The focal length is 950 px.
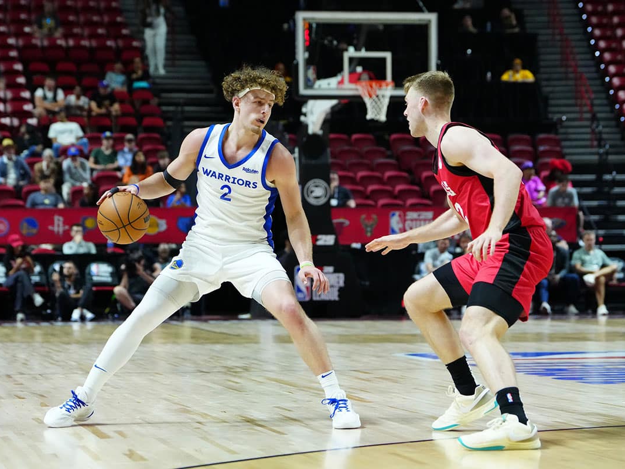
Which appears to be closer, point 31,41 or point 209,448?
point 209,448

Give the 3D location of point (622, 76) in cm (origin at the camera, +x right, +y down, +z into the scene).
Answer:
(710, -361, 2168)

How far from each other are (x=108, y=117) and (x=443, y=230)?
46.2 feet

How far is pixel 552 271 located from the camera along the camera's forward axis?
14918 mm

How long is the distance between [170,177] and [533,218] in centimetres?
197

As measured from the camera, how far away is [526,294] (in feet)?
14.6

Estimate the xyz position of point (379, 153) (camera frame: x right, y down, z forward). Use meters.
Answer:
(1.30, -1.56, 18.24)

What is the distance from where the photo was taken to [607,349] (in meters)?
9.45

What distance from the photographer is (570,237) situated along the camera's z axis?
15057mm

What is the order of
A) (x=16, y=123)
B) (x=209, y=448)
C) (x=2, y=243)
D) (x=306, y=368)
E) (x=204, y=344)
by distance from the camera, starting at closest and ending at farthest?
1. (x=209, y=448)
2. (x=306, y=368)
3. (x=204, y=344)
4. (x=2, y=243)
5. (x=16, y=123)

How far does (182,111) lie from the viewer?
1712 centimetres

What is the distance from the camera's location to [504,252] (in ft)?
14.7

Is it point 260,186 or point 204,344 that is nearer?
point 260,186

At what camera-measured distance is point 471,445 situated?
414 cm

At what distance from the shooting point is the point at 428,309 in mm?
4856

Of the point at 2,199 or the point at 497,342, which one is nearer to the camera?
the point at 497,342

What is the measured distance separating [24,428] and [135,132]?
14.1 metres

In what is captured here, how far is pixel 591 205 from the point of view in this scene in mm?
17972

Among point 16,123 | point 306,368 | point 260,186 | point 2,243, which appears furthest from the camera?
point 16,123

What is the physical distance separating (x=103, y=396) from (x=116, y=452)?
1.88 meters

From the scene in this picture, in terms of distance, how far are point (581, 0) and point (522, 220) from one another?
2131 centimetres

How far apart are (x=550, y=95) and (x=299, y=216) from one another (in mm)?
17769

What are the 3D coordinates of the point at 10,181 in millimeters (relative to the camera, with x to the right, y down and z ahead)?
(-4861, -854, 15323)
